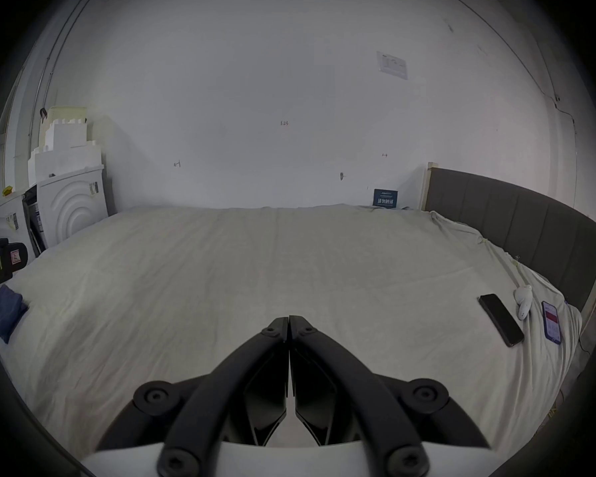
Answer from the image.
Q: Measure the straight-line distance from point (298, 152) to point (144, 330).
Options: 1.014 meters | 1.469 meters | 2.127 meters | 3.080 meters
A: 1.014 meters
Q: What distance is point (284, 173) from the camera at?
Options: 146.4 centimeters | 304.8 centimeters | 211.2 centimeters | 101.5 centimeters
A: 101.5 centimeters
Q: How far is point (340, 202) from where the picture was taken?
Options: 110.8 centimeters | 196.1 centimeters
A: 110.8 centimeters
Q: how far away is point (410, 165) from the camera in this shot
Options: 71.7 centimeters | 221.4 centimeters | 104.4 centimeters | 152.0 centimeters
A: 104.4 centimeters
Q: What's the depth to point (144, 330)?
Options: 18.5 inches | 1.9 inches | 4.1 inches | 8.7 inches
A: 8.7 inches
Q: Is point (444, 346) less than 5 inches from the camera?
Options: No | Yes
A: No
